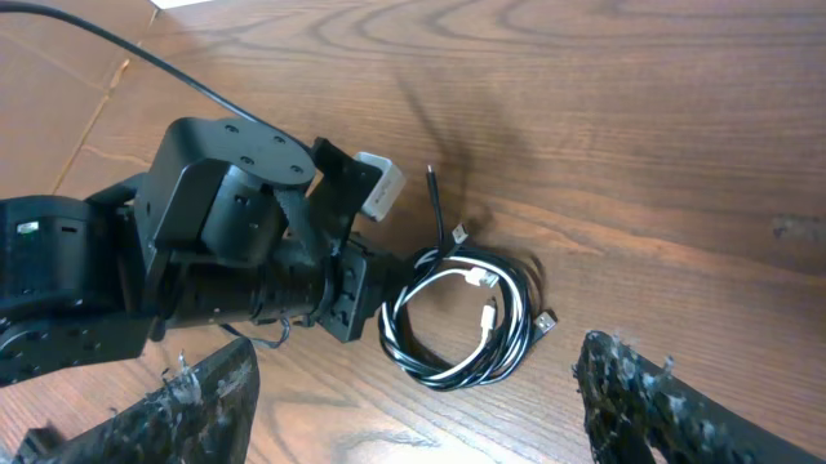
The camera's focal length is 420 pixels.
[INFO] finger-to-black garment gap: Not in this picture.
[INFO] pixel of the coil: [439, 374]
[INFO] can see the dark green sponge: No.
